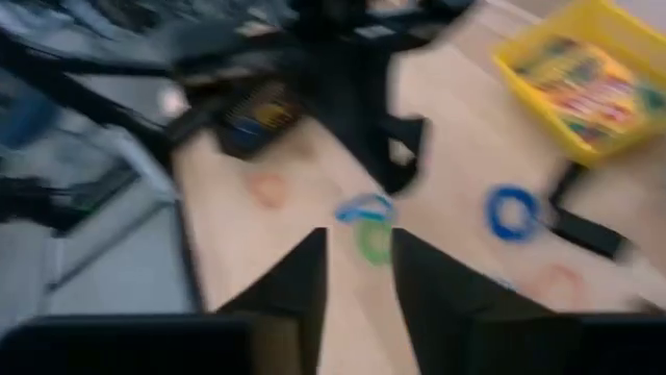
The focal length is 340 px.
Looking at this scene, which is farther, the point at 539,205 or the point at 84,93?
the point at 84,93

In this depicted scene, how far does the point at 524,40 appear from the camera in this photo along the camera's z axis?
0.356 meters

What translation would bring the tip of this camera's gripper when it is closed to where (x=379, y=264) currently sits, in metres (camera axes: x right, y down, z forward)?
(0.043, 0.069, 0.268)

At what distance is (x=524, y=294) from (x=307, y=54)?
283 millimetres

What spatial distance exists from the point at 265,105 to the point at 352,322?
1.172 feet

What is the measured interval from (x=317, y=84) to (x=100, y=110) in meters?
0.507

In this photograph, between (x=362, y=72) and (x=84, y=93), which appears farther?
(x=84, y=93)

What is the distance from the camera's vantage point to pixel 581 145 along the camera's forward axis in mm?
294

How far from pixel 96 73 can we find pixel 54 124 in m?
2.130

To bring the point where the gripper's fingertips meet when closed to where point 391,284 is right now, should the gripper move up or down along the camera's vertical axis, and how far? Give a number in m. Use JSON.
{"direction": "down", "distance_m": 0.088}

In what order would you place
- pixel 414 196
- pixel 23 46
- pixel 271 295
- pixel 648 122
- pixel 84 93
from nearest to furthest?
pixel 271 295
pixel 648 122
pixel 414 196
pixel 23 46
pixel 84 93

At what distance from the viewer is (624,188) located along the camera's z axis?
309 mm

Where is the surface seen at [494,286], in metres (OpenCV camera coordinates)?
(0.033, 0.020, 0.067)

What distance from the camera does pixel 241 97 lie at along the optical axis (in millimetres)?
562

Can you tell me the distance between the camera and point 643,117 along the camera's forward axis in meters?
0.289

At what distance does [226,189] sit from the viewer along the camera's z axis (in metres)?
0.540

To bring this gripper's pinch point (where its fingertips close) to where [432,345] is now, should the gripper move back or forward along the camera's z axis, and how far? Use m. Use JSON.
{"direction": "back", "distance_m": 0.034}

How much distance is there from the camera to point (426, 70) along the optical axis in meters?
0.472

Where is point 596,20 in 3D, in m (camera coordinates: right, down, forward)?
(0.279, -0.173, 0.351)

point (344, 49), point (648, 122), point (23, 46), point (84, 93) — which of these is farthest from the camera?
point (84, 93)

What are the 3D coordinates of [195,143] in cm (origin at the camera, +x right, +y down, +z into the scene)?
(-25.7, -7.9, 63.5)

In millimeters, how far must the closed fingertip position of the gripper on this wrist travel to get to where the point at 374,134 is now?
98

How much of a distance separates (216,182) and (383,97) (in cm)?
42.7

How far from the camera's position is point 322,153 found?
48.6cm

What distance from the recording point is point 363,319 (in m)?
0.357

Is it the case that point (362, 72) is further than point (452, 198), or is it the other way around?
point (452, 198)

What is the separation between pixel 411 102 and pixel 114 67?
0.436 meters
